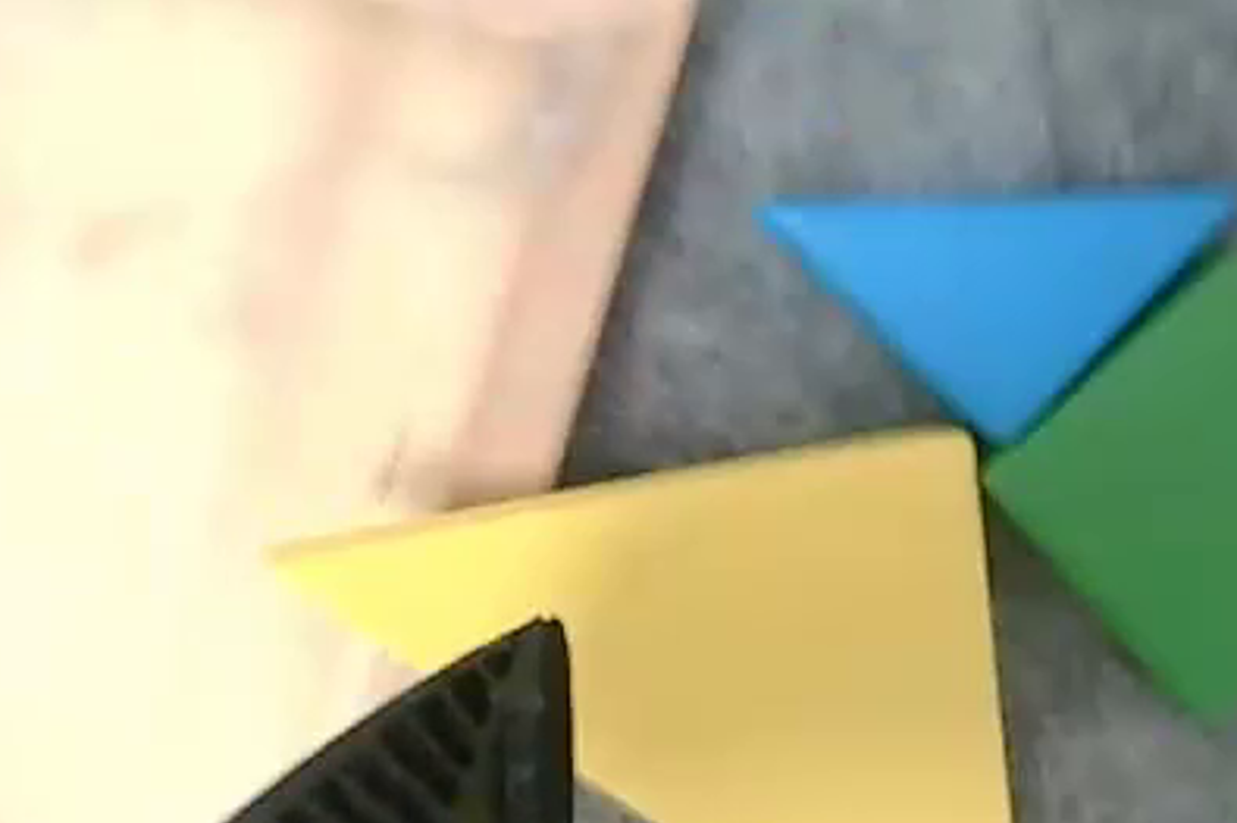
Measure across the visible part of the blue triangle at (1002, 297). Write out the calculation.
Physical size ≈ 2.4 cm
Edges: (1000, 197), (1007, 441)
Size in the image = √((1007 − 1000)² + (441 − 197)²) = 244 px
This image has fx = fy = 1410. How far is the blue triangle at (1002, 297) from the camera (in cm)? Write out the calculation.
Depth = focal length × physical size ÷ size in the image = 1410 × 2.4 ÷ 244 = 13.9 cm
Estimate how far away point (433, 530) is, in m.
0.14
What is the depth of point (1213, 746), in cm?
15.5
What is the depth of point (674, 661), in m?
0.14
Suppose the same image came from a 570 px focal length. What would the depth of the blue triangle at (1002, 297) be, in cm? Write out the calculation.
Depth = focal length × physical size ÷ size in the image = 570 × 2.4 ÷ 244 = 5.6 cm
